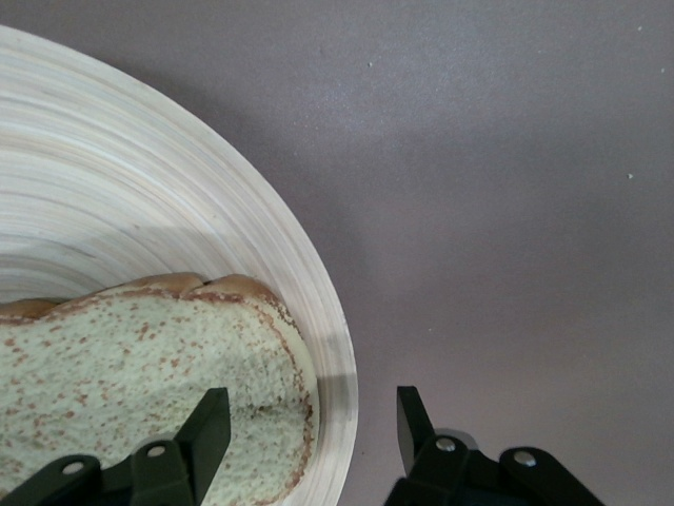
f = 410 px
**Question:** Which has the larger distance to the camera, the spot at x=464, y=310 or the spot at x=85, y=27?
**Answer:** the spot at x=464, y=310

**Question:** From the camera, how far is the spot at x=612, y=279?
**Answer:** ~24.5 cm

**Question:** Looking at this photo, what's the depth of the spot at x=522, y=211?
**Answer:** ~22.4 cm

